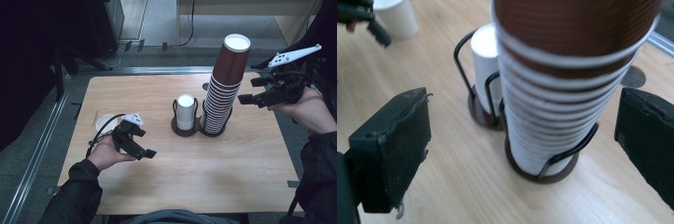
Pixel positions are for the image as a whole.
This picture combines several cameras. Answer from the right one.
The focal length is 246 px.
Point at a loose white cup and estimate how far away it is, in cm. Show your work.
Position in the image: (393, 7)
Edge pixels: (380, 18), (410, 5)
Size in pixels = √((410 - 380)² + (18 - 5)²) = 33 px
Actual size ≈ 6.3 cm
Distance from the camera = focal length · actual size / size in pixels = 246 · 6.3 / 33 = 47.0 cm
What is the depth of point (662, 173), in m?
0.07
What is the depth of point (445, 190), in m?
0.35
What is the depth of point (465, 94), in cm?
43.2
